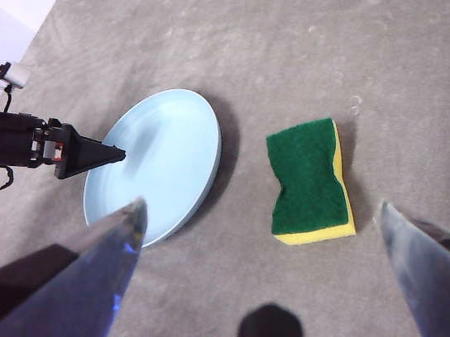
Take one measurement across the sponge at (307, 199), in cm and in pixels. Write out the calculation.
Physical span ≈ 10.3 cm
Endpoints: (294, 126), (315, 241)
Apparent span = √((315 - 294)² + (241 - 126)²) = 117 px
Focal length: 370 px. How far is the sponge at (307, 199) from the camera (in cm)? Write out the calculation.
Distance = focal length × physical span / apparent span = 370 × 10.3 / 117 = 32.6 cm
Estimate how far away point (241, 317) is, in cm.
33.0
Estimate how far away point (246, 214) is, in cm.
37.5
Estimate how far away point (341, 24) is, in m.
0.42
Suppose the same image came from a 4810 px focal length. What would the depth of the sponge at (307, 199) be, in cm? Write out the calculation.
Distance = focal length × physical span / apparent span = 4810 × 10.3 / 117 = 423.4 cm
